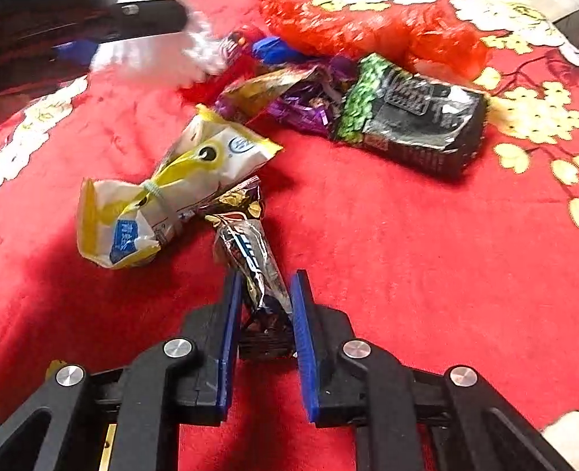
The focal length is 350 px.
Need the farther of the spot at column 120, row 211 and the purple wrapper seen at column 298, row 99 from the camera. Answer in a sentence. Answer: My answer is the purple wrapper seen at column 298, row 99.
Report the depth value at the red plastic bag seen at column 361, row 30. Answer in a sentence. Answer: The depth is 0.168 m.
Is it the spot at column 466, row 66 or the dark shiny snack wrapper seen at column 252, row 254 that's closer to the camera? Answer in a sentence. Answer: The dark shiny snack wrapper seen at column 252, row 254 is closest.
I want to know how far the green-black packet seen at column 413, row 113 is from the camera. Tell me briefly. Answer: Roughly 0.159 m from the viewpoint.
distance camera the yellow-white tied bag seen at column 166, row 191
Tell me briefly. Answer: Maybe 0.157 m.
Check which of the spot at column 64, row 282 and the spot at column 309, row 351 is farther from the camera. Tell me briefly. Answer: Looks like the spot at column 64, row 282.
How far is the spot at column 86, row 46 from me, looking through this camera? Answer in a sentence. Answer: It's 0.137 m away.
